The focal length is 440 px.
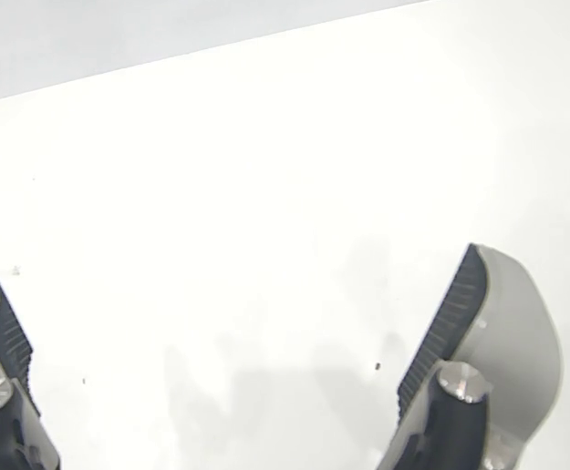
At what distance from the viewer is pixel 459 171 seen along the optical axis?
28.1cm

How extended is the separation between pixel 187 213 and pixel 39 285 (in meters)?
0.119

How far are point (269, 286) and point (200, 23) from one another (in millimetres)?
1401

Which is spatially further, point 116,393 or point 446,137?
point 446,137

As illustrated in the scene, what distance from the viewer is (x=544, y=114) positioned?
11.42 inches

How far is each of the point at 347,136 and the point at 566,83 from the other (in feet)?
0.435

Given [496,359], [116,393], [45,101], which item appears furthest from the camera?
[45,101]

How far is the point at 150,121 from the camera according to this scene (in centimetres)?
33.9

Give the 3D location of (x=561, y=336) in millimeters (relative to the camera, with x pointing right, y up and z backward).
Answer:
(135, -51, -232)

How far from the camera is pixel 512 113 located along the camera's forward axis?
0.294 m

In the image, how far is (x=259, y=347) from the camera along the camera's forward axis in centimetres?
24.8

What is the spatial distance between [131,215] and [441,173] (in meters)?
0.202

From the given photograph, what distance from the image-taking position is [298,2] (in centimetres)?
139.2

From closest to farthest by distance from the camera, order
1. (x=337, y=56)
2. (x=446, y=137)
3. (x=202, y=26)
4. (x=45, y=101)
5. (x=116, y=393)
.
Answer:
(x=116, y=393) → (x=446, y=137) → (x=337, y=56) → (x=45, y=101) → (x=202, y=26)

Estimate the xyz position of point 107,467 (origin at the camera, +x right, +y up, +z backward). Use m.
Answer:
(-0.097, -0.133, -0.227)

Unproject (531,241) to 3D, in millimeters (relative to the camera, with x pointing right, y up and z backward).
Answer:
(132, -5, -256)

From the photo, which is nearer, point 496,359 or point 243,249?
point 496,359

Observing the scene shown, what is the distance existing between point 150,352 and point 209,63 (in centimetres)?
23.5

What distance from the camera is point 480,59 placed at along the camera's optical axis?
0.316 meters

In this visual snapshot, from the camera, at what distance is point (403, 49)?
0.330m

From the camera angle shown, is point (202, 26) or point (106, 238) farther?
point (202, 26)

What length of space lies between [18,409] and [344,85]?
300 mm

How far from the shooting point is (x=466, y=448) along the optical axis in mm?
72
